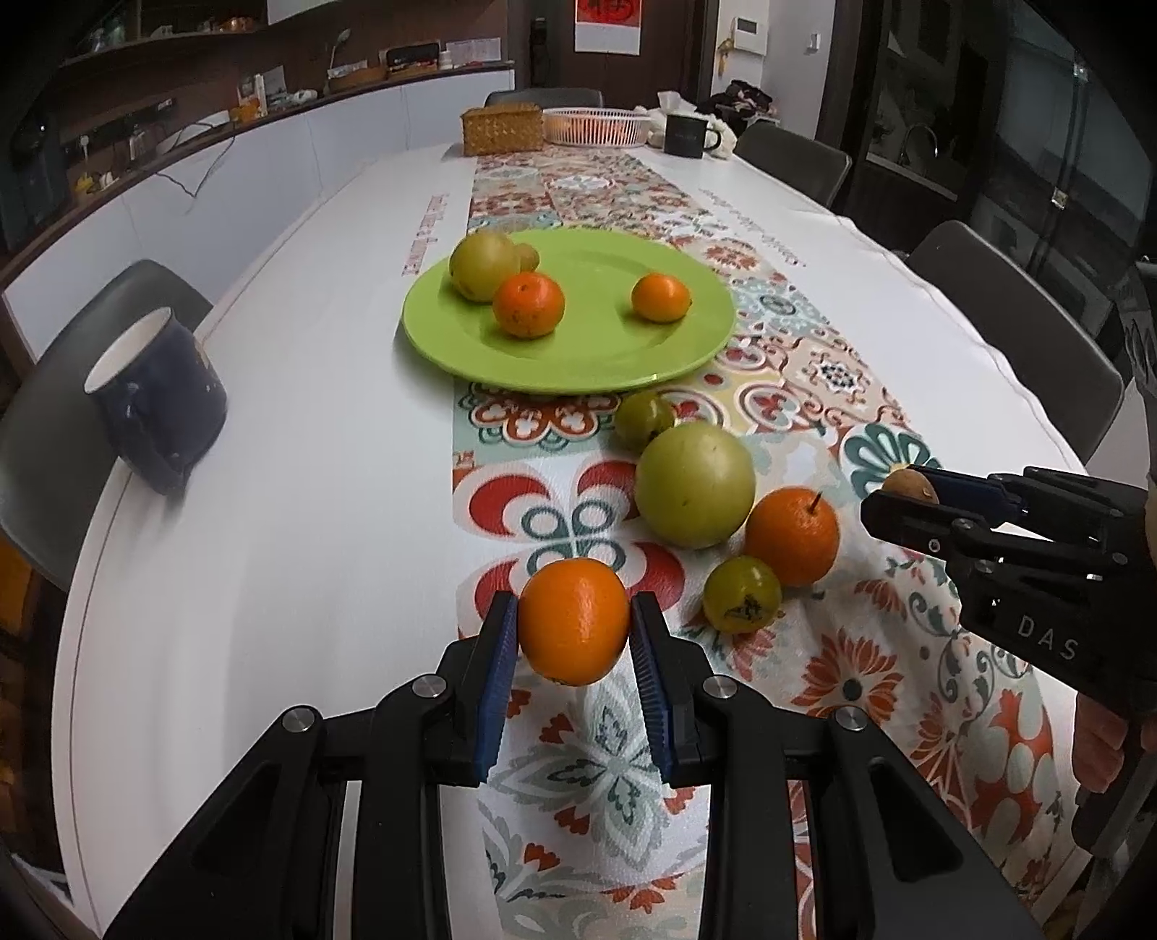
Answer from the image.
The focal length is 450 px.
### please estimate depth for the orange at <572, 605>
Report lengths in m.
0.103 m

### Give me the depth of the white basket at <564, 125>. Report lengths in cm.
68.5 cm

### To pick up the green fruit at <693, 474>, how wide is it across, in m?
0.046 m

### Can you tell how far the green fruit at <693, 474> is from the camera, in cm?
15.3 cm

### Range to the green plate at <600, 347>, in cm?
25.0 cm

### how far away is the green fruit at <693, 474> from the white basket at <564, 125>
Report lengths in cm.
92.0 cm

